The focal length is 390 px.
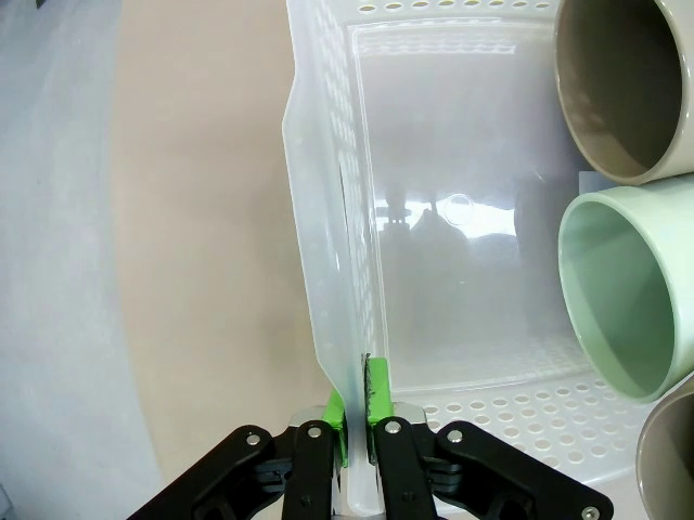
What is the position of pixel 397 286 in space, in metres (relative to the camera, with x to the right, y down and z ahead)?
(0.026, 0.011, 0.199)

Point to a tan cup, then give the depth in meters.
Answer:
[629, 81], 0.131 meters

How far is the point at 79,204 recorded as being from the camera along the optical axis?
0.219 metres

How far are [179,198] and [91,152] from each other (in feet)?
0.259

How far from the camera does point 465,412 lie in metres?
0.199

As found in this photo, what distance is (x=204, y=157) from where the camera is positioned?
19.9cm

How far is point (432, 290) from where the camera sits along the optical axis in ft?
0.650

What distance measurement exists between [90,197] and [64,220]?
0.034 meters

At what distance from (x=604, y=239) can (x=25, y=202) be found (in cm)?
37.6

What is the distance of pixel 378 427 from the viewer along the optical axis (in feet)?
0.358

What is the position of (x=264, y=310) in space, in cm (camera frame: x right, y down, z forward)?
(-4.6, 2.5, 21.4)

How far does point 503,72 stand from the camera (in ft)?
0.542

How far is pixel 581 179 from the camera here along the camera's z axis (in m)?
0.169

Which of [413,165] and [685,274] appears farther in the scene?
[413,165]

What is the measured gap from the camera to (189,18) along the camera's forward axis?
181mm

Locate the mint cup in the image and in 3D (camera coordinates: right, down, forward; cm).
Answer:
(633, 294), at (13.4, 1.3, 14.8)

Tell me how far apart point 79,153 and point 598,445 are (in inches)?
13.73

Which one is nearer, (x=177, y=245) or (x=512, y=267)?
(x=512, y=267)

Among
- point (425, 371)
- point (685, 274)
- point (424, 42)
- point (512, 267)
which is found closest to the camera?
point (685, 274)
